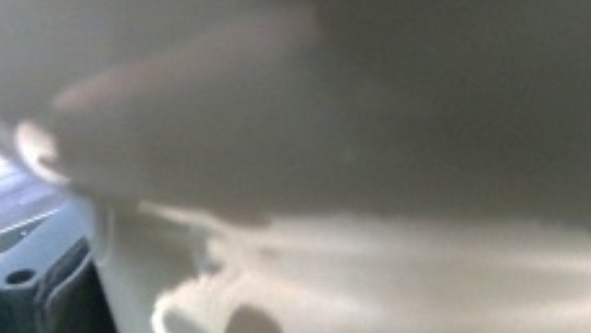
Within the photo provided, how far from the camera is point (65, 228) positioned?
3.15 inches

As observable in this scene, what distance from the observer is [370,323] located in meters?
0.061

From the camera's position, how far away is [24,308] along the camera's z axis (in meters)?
0.069

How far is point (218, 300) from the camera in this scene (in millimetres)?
64

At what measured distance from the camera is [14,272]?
73mm

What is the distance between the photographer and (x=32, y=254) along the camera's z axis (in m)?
0.076
